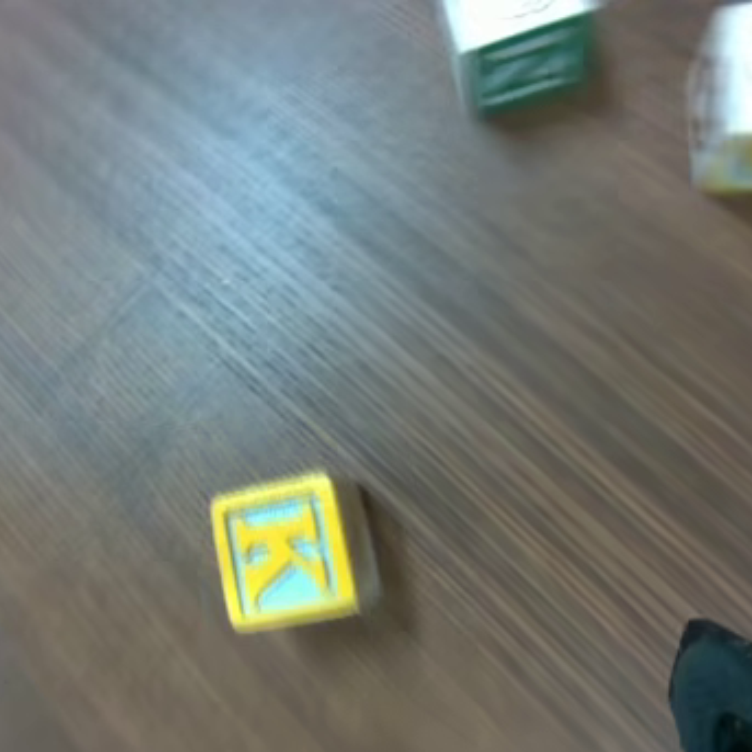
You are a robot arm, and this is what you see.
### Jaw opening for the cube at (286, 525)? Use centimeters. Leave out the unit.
3.7

